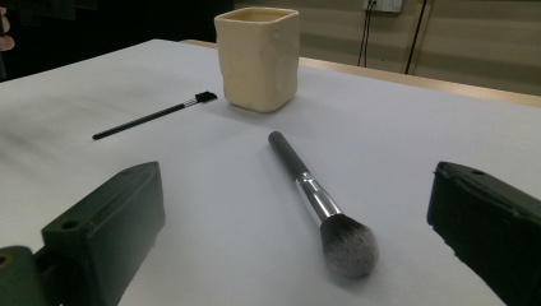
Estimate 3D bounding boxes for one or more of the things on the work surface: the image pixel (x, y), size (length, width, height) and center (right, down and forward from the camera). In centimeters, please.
makeup brush: [350, 247], [15.7, 2.7, 2.9], [2.7, 2.6, 22.1] cm

